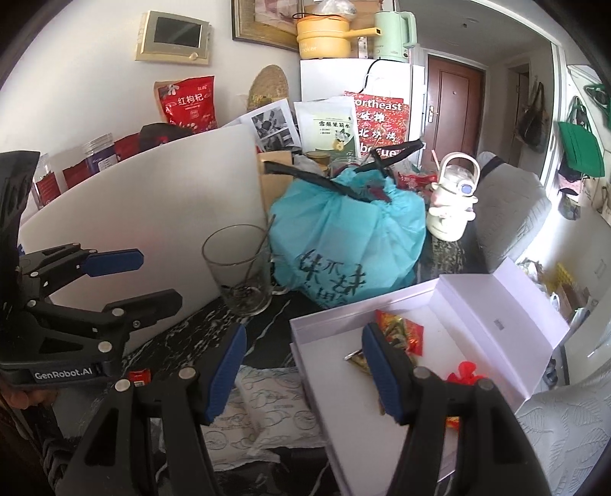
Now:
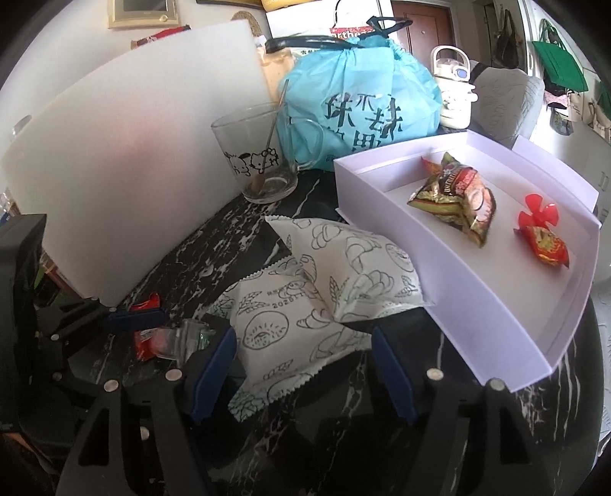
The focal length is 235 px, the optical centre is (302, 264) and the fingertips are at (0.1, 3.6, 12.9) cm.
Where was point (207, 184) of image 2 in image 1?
[196, 287]
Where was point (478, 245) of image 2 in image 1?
[380, 413]
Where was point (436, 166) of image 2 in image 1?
[389, 317]
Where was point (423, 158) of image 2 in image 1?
[378, 310]
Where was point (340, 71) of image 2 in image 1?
[322, 222]
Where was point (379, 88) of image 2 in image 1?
[350, 254]
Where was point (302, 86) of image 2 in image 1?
[285, 227]
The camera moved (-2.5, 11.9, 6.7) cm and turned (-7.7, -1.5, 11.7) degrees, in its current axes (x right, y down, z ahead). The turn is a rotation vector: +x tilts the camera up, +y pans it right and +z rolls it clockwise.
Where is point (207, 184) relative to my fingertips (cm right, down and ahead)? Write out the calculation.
Same point in image 1: (196, 287)
Lens distortion: too large to triangulate
Estimated depth ≈ 26.2 cm
Right of the camera ≈ -11.7 cm
Down from the camera ≈ -9.9 cm
Offset = (right, down, depth) - fingertips = (-11.7, -9.9, 26.2) - (0.1, 3.6, 12.9) = (-11.8, -13.5, 13.3) cm
If I closed now, would that point be between the fingertips? no
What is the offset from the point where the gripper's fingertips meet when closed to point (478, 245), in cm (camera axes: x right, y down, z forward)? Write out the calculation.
Same point in image 1: (380, 413)
Lens distortion: too large to triangulate
Estimated depth ≈ 14.7 cm
Right of the camera ≈ 13.9 cm
Down from the camera ≈ -1.5 cm
Offset = (right, down, depth) - fingertips = (13.9, -1.5, 14.7) - (0.1, 3.6, 12.9) = (13.8, -5.1, 1.8) cm
If I closed now, would that point be between the fingertips? no
